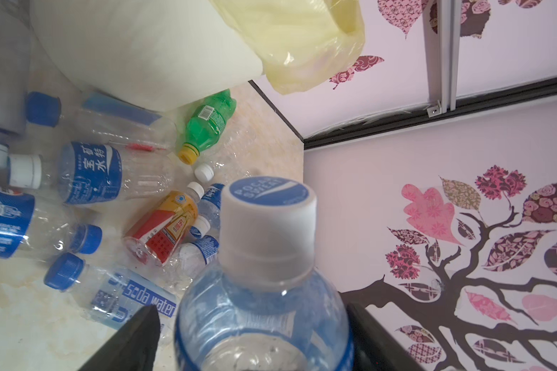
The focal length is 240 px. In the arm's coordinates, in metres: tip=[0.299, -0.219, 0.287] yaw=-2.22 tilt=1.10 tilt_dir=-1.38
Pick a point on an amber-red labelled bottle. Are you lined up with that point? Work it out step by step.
Amber-red labelled bottle: at (164, 227)
Where the gripper would land if it went straight down: (247, 320)
Error right in the picture ≈ 0.106 m, ignoring height (the point only appears left of the landing spot because of the viewpoint)
Error up in the picture ≈ 0.053 m
Picture right, in the arm's axes = (cos(yaw), sin(yaw)) = (cos(-2.22), sin(-2.22)) = (-0.605, -0.797)
Picture up, in the arm's axes = (-sin(yaw), cos(yaw)) = (0.797, -0.605)
Move = error right · picture right + error up · picture up = 0.106 · (-0.605, -0.797) + 0.053 · (0.797, -0.605) = (-0.022, -0.117) m
Target = tip + move = (0.299, -0.219) + (-0.022, -0.117) = (0.277, -0.336) m
Distance to move = √((-0.022)² + (-0.117)²) = 0.119 m
Lined up (within 0.02 m)? 0.119 ≥ 0.02, so no
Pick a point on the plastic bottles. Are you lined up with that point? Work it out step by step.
Plastic bottles: at (89, 173)
Where the gripper would land if it went straight down: (247, 320)
Error right in the picture ≈ 0.008 m, ignoring height (the point only appears left of the landing spot because of the viewpoint)
Error up in the picture ≈ 0.097 m
Picture right, in the arm's axes = (cos(yaw), sin(yaw)) = (cos(-2.22), sin(-2.22)) = (-0.605, -0.797)
Picture up, in the arm's axes = (-sin(yaw), cos(yaw)) = (0.797, -0.605)
Move = error right · picture right + error up · picture up = 0.008 · (-0.605, -0.797) + 0.097 · (0.797, -0.605) = (0.072, -0.065) m
Target = tip + move = (0.299, -0.219) + (0.072, -0.065) = (0.371, -0.284) m
Distance to move = √(0.072² + (-0.065)²) = 0.097 m
Lined up (within 0.02 m)? 0.097 ≥ 0.02, so no
